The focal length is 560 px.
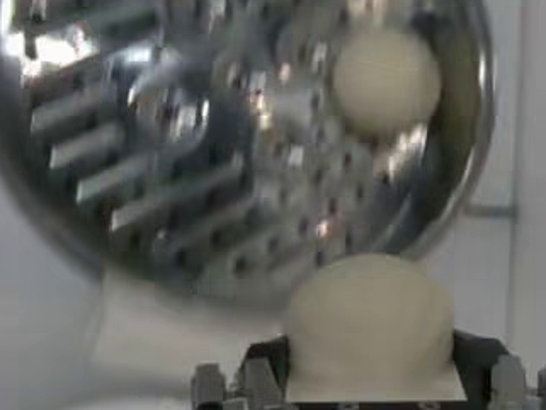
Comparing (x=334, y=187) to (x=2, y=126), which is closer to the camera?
(x=2, y=126)

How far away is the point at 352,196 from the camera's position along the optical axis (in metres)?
0.378

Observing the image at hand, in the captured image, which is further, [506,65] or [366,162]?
[506,65]

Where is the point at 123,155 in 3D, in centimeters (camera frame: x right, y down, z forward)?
(-8.6, -2.8, 34.2)

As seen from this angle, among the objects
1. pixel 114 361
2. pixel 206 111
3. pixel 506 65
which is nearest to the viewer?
pixel 114 361

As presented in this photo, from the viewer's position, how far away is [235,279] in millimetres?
349

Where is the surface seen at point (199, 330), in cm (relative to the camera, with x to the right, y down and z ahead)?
(-3.5, 6.3, 28.5)

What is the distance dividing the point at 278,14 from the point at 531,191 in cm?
35.9

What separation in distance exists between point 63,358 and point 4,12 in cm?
25.2

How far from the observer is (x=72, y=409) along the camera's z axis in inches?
16.61

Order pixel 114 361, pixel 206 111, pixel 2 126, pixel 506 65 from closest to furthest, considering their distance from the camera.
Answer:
pixel 114 361 < pixel 2 126 < pixel 206 111 < pixel 506 65

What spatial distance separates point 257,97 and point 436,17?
0.132 metres

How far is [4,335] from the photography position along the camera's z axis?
444 mm

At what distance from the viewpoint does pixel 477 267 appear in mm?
562

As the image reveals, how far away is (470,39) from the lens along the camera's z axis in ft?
1.149

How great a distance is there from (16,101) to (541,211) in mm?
487

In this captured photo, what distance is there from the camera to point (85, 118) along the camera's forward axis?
0.340 metres

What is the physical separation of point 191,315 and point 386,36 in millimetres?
211

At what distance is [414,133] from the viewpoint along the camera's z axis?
14.69 inches

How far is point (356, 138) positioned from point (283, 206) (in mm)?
71

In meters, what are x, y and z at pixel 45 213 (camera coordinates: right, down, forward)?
(-0.106, 0.004, 0.280)

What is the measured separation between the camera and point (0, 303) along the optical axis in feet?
1.468
